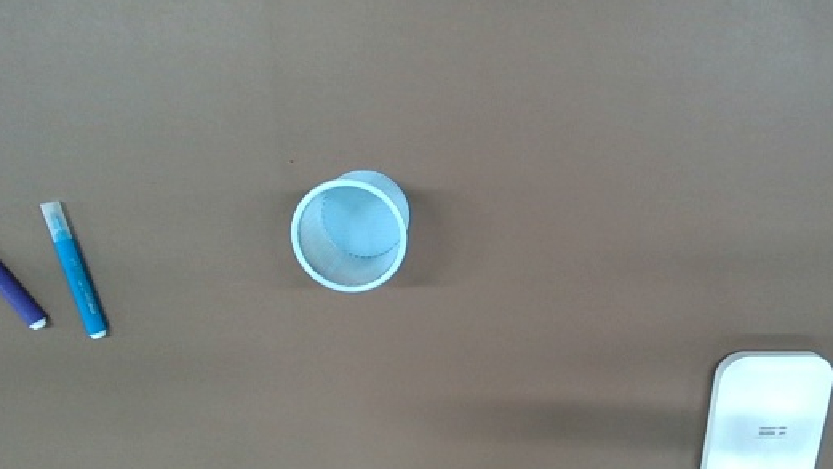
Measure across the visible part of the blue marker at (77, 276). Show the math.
Physical span: about 13.2 cm
Opposite edges: (49, 203), (100, 337)
Span in pixels = sqrt((100 - 49)^2 + (337 - 203)^2) = 143 px
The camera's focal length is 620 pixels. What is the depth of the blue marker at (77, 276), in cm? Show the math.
Depth = focal length * physical span / span in pixels = 620 * 13.2 / 143 = 57.2 cm
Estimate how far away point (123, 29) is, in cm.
51.8
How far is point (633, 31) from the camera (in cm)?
53.1
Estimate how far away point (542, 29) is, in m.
0.53
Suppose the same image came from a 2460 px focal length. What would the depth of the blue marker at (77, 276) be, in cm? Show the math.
Depth = focal length * physical span / span in pixels = 2460 * 13.2 / 143 = 227.1 cm
